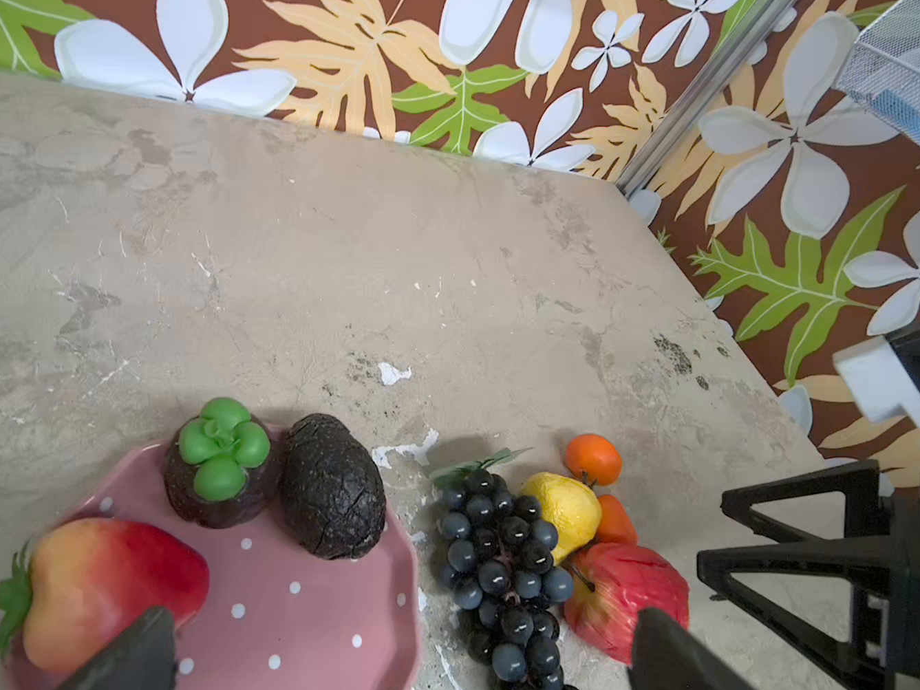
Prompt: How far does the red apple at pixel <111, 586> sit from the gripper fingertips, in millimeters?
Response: 155 millimeters.

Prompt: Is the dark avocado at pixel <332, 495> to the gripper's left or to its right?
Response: Left.

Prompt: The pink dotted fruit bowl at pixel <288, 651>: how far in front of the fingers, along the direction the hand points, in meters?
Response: 0.094 meters.

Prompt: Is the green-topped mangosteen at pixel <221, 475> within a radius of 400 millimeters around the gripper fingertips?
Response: Yep.

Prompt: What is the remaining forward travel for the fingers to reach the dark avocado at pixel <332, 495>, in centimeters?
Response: 12.6 centimeters.

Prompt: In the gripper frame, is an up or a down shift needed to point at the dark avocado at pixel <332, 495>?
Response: Down.

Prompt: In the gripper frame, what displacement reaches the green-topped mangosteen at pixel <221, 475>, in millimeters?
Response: 87 millimeters left, 53 millimeters down, 116 millimeters forward.

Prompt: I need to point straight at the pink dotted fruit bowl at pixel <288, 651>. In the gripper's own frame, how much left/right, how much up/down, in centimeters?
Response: 6.0 centimeters left, 14.5 centimeters down.

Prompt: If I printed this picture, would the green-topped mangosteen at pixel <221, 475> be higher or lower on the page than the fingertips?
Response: Higher.

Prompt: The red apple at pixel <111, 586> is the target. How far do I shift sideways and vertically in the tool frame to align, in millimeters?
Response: 119 millimeters left, 70 millimeters down.

